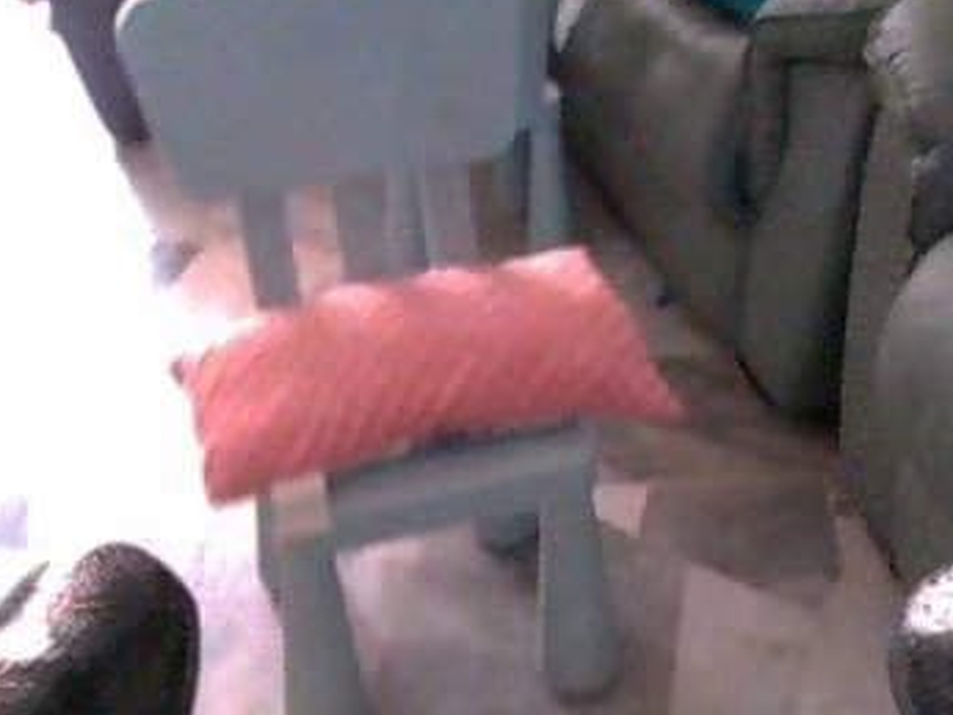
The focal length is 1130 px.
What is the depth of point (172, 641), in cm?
9.3
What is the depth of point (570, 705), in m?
1.178
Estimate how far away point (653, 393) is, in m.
1.036
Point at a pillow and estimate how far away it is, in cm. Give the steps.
Pixel: (368, 371)
Opposite edges: (196, 409), (636, 328)
Size in pixels = √((636 − 196)² + (409 − 328)²) = 447 px
Physical size ≈ 40.9 cm
Depth = focal length × physical size ÷ size in pixels = 1130 × 40.9 ÷ 447 = 103.4 cm
